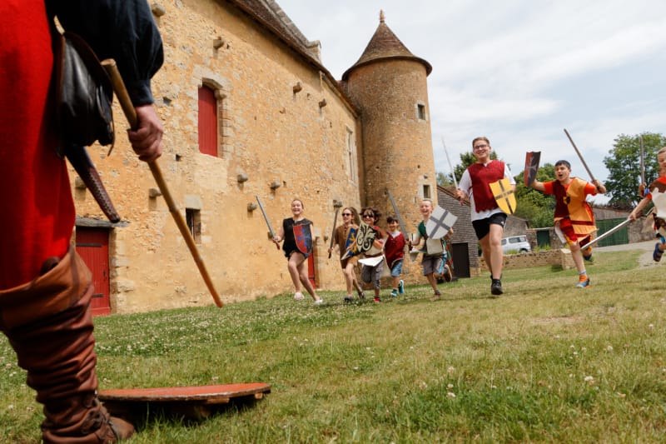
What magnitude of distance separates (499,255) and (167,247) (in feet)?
25.2

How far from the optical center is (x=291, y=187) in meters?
16.6

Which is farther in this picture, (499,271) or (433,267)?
(433,267)

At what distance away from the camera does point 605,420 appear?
66.8 inches

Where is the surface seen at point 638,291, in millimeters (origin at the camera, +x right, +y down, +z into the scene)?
(3609, 815, 5555)

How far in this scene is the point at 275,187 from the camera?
614 inches

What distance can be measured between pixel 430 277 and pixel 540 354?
5.80 metres

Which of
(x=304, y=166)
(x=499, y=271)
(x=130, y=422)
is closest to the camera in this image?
(x=130, y=422)

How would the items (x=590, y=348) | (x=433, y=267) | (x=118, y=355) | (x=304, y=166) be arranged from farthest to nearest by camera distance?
(x=304, y=166) → (x=433, y=267) → (x=118, y=355) → (x=590, y=348)

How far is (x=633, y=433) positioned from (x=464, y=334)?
204 centimetres

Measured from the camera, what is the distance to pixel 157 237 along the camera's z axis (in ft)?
36.1

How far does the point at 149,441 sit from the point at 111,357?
2.43 m

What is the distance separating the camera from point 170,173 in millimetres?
11531

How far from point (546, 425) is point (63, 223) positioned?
1795 millimetres

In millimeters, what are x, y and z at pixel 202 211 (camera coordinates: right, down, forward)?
(-3443, -286, 12445)

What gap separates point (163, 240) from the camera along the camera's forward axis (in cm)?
1112

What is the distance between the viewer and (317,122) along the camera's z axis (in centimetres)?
1906

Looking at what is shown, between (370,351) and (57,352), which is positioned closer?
(57,352)

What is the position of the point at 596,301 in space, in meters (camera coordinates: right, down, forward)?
(2.71, 0.82, 4.85)

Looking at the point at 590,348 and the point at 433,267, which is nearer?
the point at 590,348

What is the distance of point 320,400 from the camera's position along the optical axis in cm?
222

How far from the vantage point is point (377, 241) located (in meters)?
8.62

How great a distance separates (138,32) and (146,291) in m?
9.87
